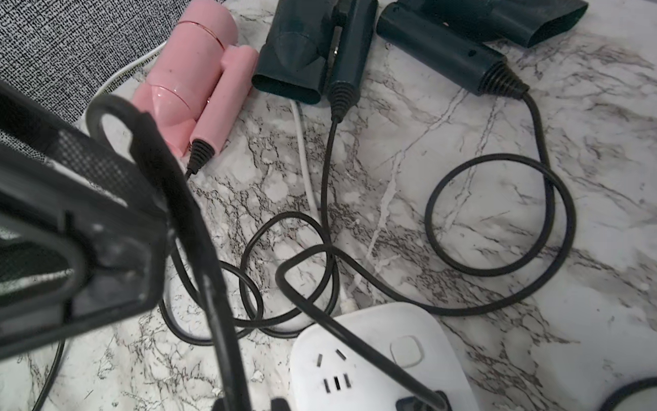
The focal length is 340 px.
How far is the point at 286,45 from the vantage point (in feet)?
1.095

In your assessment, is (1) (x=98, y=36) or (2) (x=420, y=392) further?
(1) (x=98, y=36)

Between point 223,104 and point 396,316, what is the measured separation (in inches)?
9.94

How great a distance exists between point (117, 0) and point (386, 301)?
0.512 meters

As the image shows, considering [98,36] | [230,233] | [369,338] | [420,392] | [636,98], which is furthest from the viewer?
[98,36]

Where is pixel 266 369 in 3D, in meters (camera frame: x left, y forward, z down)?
(0.047, 0.242, 0.113)

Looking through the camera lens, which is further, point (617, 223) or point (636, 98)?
point (636, 98)

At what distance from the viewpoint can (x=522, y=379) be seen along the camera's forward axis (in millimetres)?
232

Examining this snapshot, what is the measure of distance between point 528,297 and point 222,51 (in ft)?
1.146

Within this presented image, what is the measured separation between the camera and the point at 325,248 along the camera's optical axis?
27.9 cm

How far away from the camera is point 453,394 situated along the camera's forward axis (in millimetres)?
203

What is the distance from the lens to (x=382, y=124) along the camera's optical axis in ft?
1.119

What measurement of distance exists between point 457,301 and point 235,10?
17.14 inches

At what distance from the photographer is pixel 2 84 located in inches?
2.89

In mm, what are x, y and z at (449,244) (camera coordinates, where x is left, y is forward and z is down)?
(-86, 279, 28)

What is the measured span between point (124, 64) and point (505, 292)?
1.829 feet

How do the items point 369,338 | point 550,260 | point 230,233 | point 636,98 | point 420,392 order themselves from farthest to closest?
point 636,98 > point 230,233 > point 550,260 > point 369,338 > point 420,392

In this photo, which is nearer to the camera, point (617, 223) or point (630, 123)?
point (617, 223)

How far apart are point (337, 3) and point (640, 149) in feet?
0.908

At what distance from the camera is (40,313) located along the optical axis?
47 millimetres

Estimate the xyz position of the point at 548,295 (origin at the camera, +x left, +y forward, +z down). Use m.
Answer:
(-0.138, 0.256, 0.056)

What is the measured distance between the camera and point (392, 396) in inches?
8.03

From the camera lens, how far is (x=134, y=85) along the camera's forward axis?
16.72 inches
